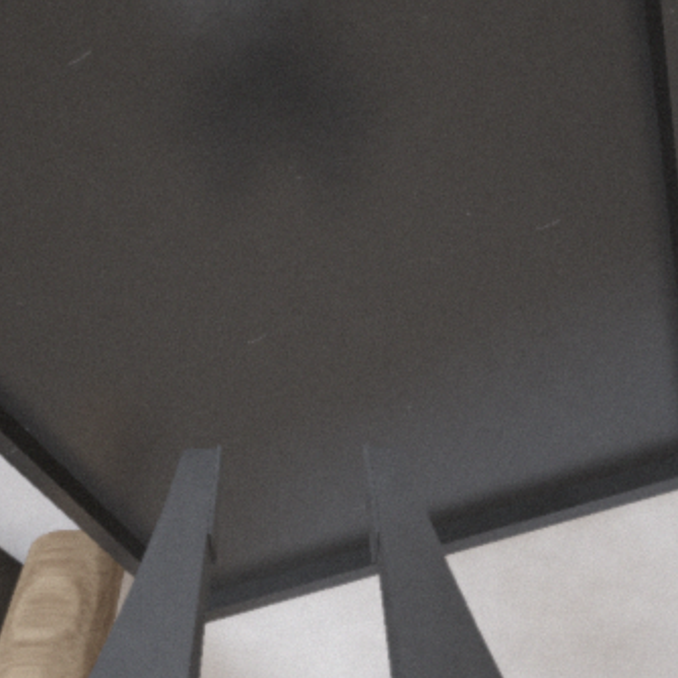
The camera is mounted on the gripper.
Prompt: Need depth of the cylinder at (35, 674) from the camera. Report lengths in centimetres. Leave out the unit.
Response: 19.7

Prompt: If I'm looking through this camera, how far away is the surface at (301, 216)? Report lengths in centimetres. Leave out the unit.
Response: 16.9

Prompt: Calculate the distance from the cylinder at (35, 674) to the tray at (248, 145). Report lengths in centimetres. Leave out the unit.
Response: 17.2

